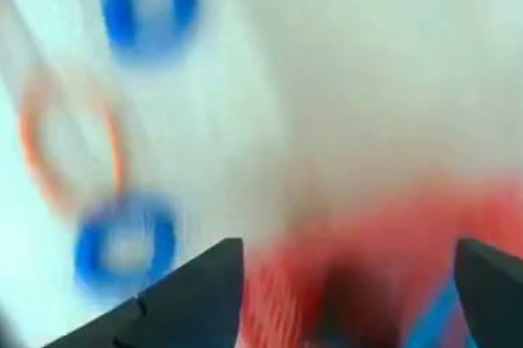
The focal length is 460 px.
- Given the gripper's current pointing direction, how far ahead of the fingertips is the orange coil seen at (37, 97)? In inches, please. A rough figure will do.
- 5 inches.
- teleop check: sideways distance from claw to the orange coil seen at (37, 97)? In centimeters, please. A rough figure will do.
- Left by 14 centimeters.
